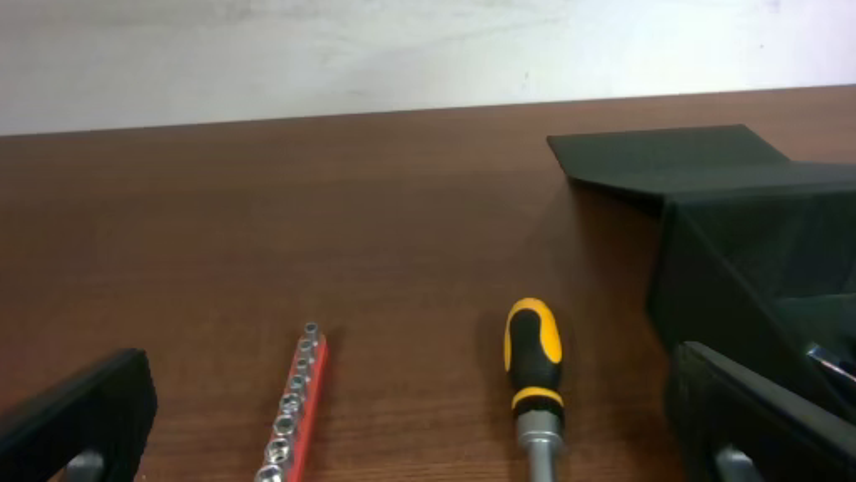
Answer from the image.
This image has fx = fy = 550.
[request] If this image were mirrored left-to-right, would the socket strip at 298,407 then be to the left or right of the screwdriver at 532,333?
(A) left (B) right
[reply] B
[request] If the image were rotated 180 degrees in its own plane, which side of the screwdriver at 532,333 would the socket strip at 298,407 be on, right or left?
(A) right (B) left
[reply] A
